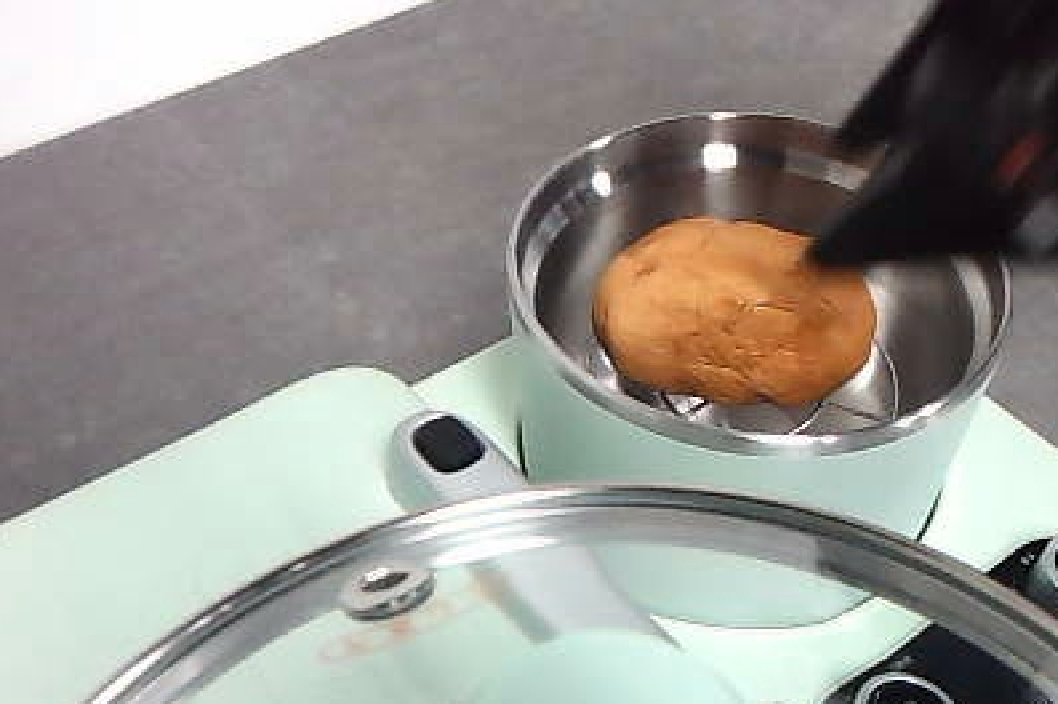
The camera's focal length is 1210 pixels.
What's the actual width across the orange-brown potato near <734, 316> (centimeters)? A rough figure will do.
9 centimeters
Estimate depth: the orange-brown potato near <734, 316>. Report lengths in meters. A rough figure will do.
0.38 meters
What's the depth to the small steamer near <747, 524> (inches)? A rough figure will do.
7 inches
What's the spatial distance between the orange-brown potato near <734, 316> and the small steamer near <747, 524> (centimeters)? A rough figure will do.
20 centimeters
